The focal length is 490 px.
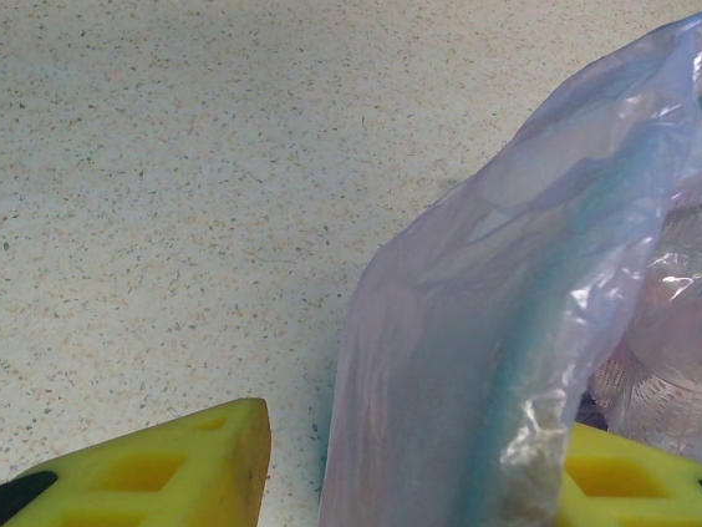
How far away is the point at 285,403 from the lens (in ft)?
1.066

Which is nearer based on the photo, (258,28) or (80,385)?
(80,385)

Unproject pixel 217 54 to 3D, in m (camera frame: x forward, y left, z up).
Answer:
(0.388, 0.108, 0.169)

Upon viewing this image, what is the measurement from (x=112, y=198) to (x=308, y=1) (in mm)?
241

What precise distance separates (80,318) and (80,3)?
25.0cm

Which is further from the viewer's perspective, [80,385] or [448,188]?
[448,188]

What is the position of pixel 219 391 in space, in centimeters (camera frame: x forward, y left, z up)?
(31.9, 8.5, -8.3)

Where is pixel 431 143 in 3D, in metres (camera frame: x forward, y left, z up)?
(0.406, -0.068, 0.101)

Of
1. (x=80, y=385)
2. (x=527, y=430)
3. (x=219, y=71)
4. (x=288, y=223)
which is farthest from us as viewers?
(x=219, y=71)

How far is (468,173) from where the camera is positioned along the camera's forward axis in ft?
1.329

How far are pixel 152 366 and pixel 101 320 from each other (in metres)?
0.045

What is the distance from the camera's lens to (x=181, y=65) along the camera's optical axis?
37.9cm

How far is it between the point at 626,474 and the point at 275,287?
0.961 ft

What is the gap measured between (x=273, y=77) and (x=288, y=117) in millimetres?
38

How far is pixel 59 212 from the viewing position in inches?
12.97

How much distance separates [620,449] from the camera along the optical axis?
0.227ft

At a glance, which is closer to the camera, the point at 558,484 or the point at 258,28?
the point at 558,484

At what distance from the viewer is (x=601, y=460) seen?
0.068 meters

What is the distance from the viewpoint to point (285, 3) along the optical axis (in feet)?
1.367

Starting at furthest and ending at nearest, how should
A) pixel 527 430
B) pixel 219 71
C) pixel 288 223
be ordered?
pixel 219 71 > pixel 288 223 > pixel 527 430

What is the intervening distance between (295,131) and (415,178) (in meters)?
0.103

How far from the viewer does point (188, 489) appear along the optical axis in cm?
6.2

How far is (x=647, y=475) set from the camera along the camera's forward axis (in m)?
0.063
